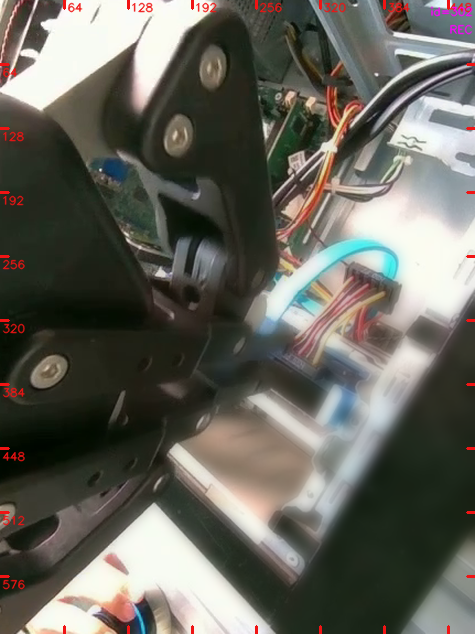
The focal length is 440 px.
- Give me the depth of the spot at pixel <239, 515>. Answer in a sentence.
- The spot at pixel <239, 515> lies at roughly 18.0 cm from the camera.
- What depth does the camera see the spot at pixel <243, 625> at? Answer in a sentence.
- Relative to the camera, the spot at pixel <243, 625> sits at a depth of 35.6 cm.
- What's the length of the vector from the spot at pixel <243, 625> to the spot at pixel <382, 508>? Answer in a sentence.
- The spot at pixel <382, 508> lies at a distance from the spot at pixel <243, 625> of about 28.8 cm.
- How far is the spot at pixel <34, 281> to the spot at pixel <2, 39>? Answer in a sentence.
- The 3D distance between the spot at pixel <34, 281> and the spot at pixel <2, 39> comes to 36.9 cm.
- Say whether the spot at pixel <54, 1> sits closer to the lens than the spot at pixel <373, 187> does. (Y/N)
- N
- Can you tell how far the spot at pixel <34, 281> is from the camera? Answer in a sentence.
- The spot at pixel <34, 281> appears at a camera distance of 6.5 cm.
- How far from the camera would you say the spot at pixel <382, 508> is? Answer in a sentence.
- From where the picture was taken, the spot at pixel <382, 508> is about 14.6 cm away.
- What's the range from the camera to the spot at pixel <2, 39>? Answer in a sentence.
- The z-distance from the camera to the spot at pixel <2, 39> is 33.2 cm.
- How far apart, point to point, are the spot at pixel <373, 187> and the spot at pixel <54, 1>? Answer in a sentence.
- Taking depth into account, the spot at pixel <373, 187> and the spot at pixel <54, 1> are 28.8 cm apart.
